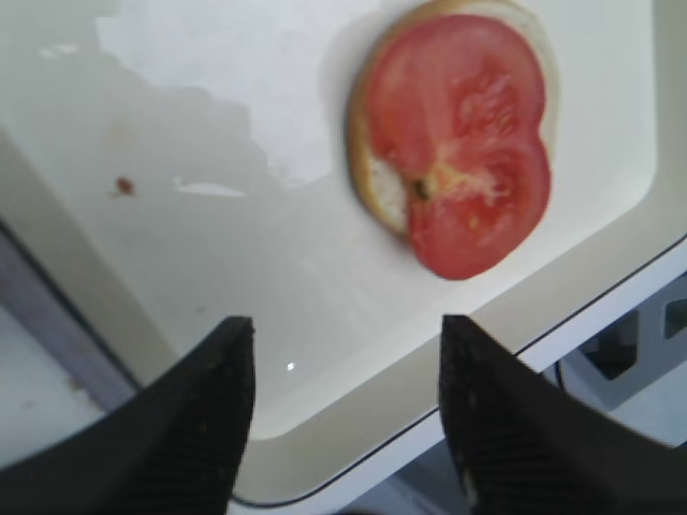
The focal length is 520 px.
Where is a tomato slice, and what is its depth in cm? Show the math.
Location: (456, 99)
Edge pixels: (379, 157), (539, 136)
Size in pixels = √((539 − 379)² + (157 − 136)²) = 161 px
Real size ≈ 5.4 cm
Distance = focal length × real size / size in pixels = 520 × 5.4 / 161 = 17.4 cm
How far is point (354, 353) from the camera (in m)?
0.217
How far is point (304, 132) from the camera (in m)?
0.169
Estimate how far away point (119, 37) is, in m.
0.137
